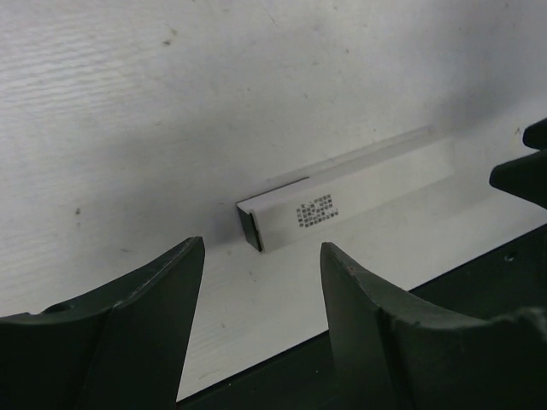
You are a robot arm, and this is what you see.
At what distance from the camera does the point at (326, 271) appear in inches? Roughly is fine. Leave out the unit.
5
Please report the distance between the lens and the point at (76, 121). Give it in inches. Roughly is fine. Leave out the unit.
6
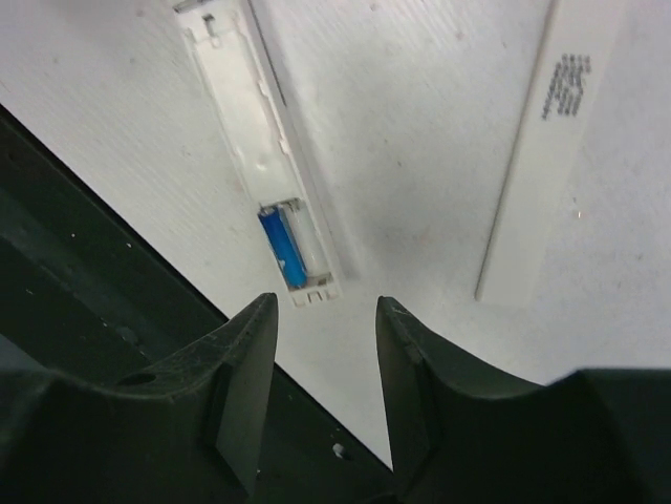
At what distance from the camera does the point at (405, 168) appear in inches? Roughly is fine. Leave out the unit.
8
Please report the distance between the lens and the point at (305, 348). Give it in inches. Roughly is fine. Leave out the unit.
10
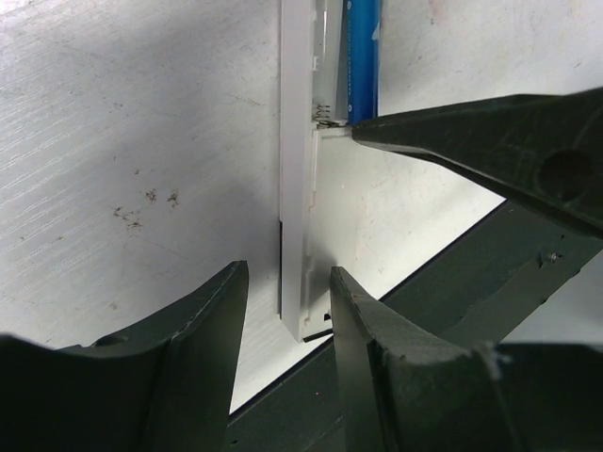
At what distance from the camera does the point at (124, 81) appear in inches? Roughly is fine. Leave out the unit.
4
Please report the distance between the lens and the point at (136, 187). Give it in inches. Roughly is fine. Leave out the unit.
5
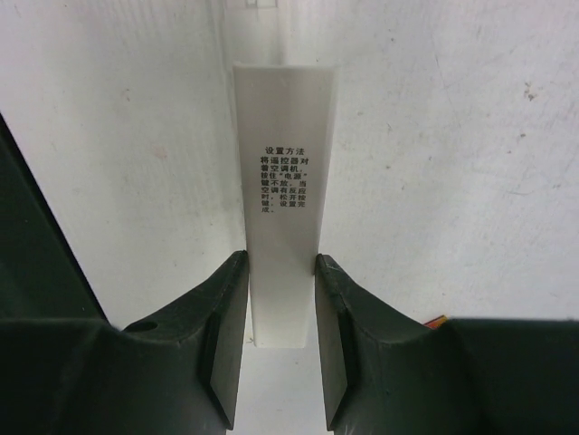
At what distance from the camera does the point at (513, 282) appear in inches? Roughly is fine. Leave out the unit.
12
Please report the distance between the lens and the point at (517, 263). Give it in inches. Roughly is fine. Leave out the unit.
11
